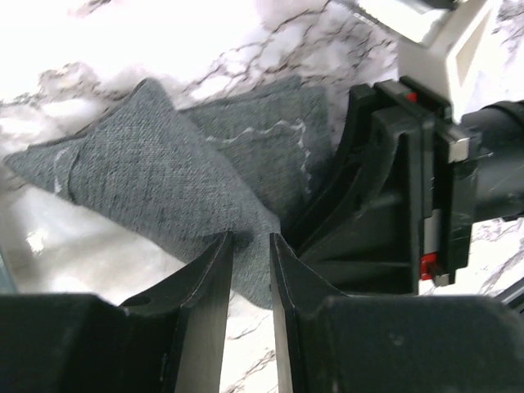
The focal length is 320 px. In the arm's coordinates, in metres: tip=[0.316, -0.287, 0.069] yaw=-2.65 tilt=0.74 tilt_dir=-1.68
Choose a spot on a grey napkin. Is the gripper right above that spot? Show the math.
Grey napkin: at (142, 167)
Spot straight below the gripper: (237, 230)
Offset right in the picture ≈ -0.042 m
Offset up in the picture ≈ 0.035 m
Picture right, in the arm's axes = (cos(yaw), sin(yaw)) = (cos(-2.65), sin(-2.65)) = (-0.882, -0.472)
Picture up, in the arm's axes = (-sin(yaw), cos(yaw)) = (0.472, -0.882)
Move = offset right × picture right + offset up × picture up = -0.042 × (-0.882, -0.472) + 0.035 × (0.472, -0.882) = (0.054, -0.011) m
Target = tip + move = (0.316, -0.287) + (0.054, -0.011) = (0.370, -0.298) m
Distance to move = √(0.054² + (-0.011)²) = 0.055 m
Lined up (within 0.02 m)? 0.055 ≥ 0.02, so no
